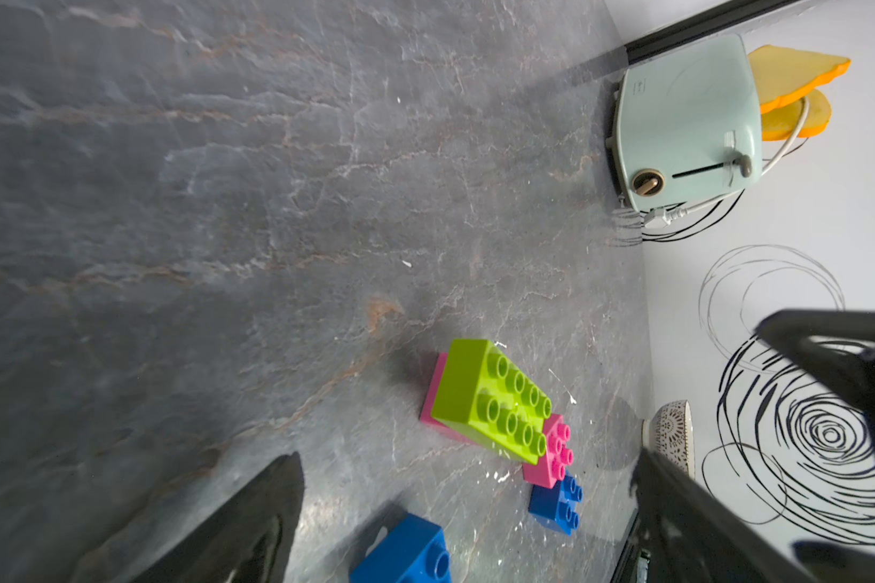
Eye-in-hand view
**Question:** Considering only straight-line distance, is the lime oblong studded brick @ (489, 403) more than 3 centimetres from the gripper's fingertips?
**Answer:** yes

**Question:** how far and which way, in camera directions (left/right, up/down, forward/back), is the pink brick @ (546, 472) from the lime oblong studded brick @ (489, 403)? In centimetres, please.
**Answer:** right 4.2 centimetres, down 7.3 centimetres, forward 9.1 centimetres

